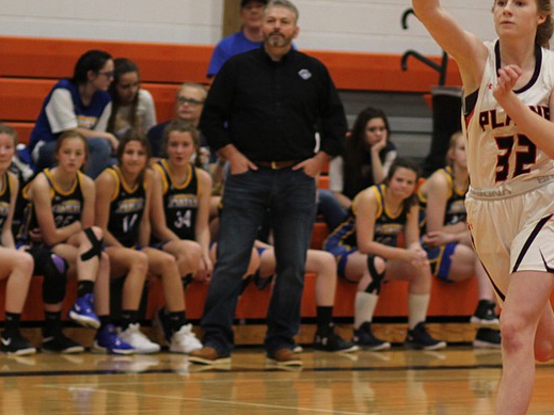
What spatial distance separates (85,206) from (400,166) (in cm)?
227

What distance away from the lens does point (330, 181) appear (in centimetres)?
2165

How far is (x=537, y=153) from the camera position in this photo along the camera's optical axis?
950cm

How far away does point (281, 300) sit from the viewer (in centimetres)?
1786

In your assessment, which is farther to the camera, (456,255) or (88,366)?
(456,255)

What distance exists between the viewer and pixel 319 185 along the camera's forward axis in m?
22.5

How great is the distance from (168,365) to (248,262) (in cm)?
76

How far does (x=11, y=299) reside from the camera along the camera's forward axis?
18.0 m

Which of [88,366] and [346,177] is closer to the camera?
[88,366]

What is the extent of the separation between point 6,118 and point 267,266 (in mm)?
3197

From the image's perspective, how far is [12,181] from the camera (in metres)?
18.4

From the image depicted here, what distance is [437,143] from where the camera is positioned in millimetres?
23087

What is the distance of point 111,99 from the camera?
2089 cm

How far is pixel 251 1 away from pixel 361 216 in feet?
6.47

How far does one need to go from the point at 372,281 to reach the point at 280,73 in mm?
2548

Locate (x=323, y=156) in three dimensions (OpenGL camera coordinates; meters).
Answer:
(0.26, 0.28, -18.20)

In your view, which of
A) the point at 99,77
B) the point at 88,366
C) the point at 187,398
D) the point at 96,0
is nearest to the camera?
the point at 187,398

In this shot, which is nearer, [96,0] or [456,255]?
[456,255]

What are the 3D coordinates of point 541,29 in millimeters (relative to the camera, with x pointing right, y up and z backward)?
(804, 542, -9938)

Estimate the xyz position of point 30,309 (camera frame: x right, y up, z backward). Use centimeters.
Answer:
(-143, -59, -1898)

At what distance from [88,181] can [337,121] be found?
5.62 ft

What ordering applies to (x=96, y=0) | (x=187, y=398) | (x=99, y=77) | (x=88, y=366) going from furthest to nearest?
1. (x=96, y=0)
2. (x=99, y=77)
3. (x=88, y=366)
4. (x=187, y=398)

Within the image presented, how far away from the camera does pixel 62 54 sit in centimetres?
2337
